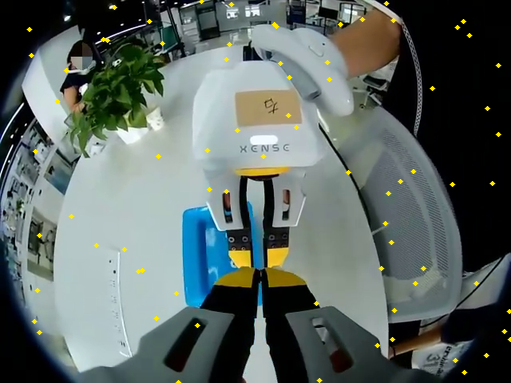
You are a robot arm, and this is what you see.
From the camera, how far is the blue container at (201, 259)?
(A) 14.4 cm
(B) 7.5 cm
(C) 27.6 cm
C
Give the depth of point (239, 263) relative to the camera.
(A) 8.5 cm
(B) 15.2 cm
B
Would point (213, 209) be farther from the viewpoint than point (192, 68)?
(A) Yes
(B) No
B
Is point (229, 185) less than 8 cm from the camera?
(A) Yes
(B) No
B
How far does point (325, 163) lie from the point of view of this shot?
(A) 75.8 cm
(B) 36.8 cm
B
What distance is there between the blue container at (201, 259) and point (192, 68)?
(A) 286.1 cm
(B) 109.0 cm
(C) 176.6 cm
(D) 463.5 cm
B
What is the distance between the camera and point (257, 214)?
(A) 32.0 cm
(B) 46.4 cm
A
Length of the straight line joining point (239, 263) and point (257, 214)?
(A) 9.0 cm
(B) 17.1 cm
B
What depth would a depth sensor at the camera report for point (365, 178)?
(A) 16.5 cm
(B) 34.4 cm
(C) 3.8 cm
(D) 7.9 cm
B
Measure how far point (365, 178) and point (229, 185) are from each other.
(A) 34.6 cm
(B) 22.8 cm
A
